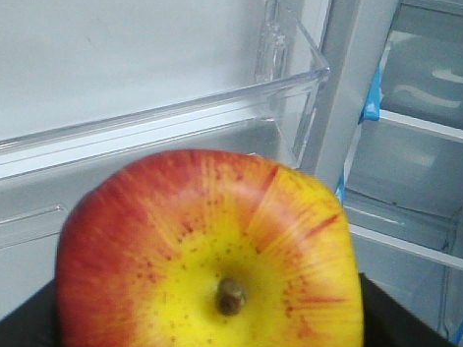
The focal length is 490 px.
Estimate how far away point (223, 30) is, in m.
0.353
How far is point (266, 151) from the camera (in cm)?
35.4
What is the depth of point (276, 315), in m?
0.089
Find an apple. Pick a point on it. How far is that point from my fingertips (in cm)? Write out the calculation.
Where the fingertips would meet: at (217, 305), depth ≈ 12.0 cm
Apple: at (209, 292), depth ≈ 9.2 cm
Ahead = object depth - fingertip depth = 9.2 - 12.0 = -2.8 cm
Right of the fingertips ≈ -0.1 cm
Down from the fingertips ≈ -0.9 cm
Total distance = sqrt(ahead^2 + right^2 + down^2) = sqrt((-2.8)^2 + (-0.1)^2 + (-0.9)^2) = 2.9 cm
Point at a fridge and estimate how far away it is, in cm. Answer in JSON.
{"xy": [34, 64], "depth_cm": 31.8}
